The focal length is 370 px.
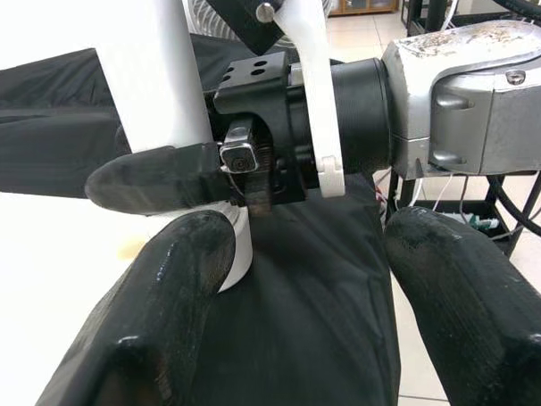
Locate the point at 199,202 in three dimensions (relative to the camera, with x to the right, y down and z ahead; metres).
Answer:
(-0.026, 0.000, 0.137)

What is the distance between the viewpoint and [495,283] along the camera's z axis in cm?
6.0

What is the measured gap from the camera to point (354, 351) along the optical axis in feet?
0.531

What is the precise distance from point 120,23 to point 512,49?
0.129 metres

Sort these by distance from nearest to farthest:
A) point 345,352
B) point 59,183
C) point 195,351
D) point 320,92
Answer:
point 195,351, point 320,92, point 345,352, point 59,183

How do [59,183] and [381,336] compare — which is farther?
[59,183]

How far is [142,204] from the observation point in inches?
5.60

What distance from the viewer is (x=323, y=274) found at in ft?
0.643

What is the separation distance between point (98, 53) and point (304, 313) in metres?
0.140

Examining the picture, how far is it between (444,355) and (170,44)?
12.2cm

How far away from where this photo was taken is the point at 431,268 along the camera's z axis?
0.075m

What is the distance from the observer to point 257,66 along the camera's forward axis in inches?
5.65

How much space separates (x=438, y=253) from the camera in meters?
0.073

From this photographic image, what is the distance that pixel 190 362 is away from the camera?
7.0 cm

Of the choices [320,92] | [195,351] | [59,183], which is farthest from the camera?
[59,183]

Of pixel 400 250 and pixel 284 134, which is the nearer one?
pixel 400 250

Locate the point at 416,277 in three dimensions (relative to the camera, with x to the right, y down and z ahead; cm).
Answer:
(3.4, 1.7, 8.3)

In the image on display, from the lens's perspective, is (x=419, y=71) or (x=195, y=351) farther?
(x=419, y=71)

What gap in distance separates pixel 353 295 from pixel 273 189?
80 millimetres

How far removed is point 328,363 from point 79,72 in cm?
49.1

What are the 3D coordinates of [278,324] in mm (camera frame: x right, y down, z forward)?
(4, 57, 174)

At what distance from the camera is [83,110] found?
41.3 centimetres

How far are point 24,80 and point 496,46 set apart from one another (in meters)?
0.568
